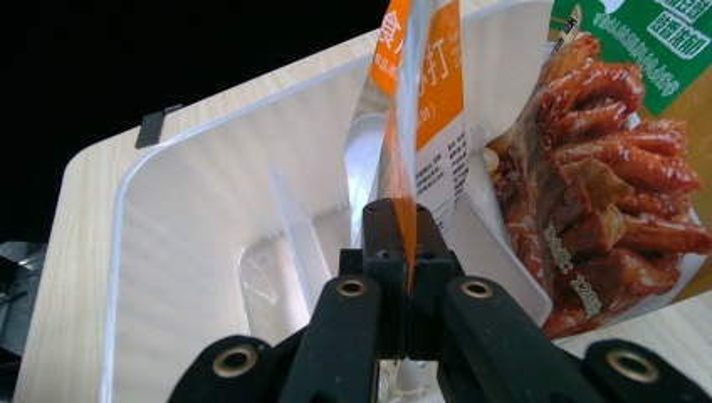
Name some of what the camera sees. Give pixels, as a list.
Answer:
- clear container (192,220)
- orange-and-white packet (420,109)

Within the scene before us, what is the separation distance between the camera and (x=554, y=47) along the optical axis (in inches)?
7.02

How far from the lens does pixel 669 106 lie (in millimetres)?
112

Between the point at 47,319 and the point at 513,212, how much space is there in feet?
1.02

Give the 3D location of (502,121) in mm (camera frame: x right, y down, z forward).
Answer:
(98, -53, 242)

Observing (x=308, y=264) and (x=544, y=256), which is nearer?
(x=544, y=256)

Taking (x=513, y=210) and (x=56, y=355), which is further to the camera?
(x=56, y=355)

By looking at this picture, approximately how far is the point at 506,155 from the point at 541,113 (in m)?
0.05

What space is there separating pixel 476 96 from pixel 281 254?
0.16 m

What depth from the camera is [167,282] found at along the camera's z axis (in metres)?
0.17

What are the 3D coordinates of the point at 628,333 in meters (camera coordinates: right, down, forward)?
(0.130, 0.063, 0.173)

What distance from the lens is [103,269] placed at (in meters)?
0.26

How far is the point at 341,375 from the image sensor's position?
0.164 feet

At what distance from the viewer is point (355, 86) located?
7.59 inches

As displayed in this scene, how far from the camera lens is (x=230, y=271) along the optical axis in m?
0.24

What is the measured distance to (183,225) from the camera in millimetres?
197

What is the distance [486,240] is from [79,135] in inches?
37.16

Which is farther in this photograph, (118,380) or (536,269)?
(536,269)
